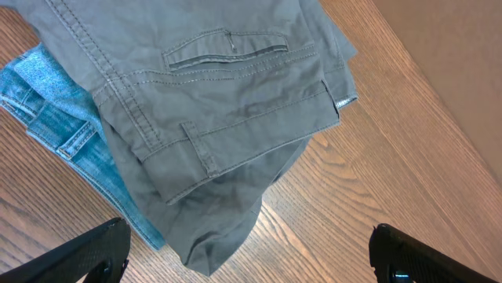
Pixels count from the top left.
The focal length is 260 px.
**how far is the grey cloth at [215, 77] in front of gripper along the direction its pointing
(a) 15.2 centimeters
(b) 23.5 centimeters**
(a)

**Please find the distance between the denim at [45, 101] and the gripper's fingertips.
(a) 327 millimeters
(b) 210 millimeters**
(b)

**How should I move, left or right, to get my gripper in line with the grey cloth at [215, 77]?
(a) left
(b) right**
(a)

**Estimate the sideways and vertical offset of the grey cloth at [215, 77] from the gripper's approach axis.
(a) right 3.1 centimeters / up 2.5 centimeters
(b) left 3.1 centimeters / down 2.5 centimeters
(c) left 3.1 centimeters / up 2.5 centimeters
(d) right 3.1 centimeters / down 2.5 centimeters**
(c)

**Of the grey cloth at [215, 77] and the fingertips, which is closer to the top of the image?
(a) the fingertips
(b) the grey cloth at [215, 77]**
(b)

